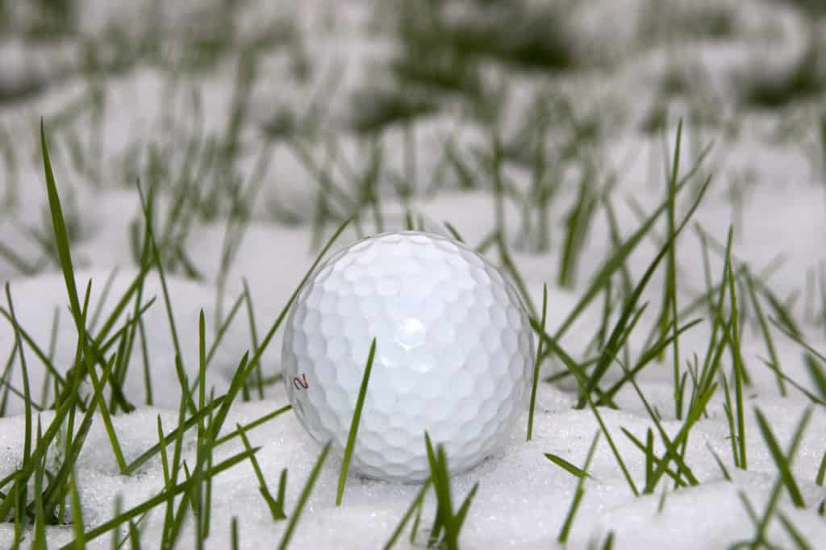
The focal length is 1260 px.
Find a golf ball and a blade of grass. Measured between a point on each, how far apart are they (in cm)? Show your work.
Golf ball: pixel (415, 352), depth ≈ 21.0 cm
Blade of grass: pixel (355, 425), depth ≈ 20.2 cm
Difference in the image plane ≈ 1.5 cm
Depth difference = 21.0 − 20.2 = 0.8 cm
Distance = √(difference in the image plane² + depth difference²) = √(1.5² + 0.8²) = 1.7 cm
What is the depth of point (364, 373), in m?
0.206
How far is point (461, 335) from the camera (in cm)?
21.4
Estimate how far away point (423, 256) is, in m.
0.222
